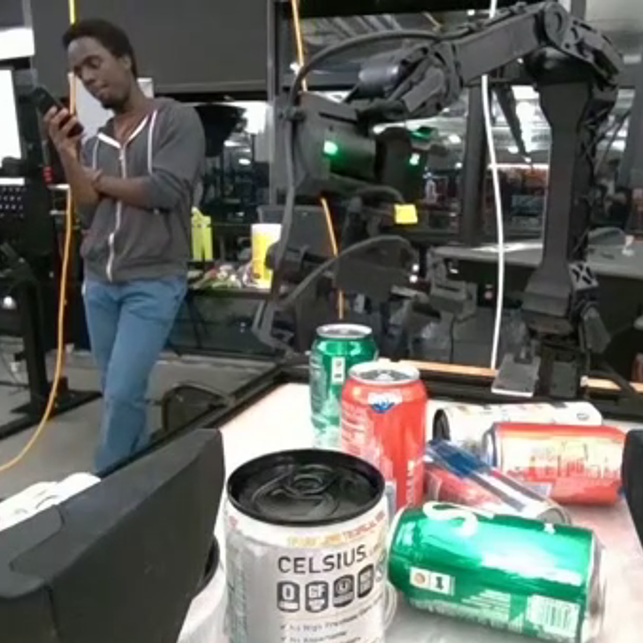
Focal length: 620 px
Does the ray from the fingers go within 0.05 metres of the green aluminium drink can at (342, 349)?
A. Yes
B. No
B
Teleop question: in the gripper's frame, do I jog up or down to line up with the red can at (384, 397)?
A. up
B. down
B
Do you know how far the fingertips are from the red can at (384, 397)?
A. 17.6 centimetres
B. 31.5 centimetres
B
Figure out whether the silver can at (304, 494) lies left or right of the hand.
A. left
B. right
A
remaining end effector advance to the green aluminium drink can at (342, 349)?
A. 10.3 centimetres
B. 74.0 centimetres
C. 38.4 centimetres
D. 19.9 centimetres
C
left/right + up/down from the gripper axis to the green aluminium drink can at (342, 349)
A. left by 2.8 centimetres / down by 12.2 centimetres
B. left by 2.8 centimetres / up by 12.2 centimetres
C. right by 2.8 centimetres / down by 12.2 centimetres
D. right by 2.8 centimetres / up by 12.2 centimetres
A
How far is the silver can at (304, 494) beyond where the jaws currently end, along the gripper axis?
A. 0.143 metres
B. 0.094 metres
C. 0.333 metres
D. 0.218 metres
B
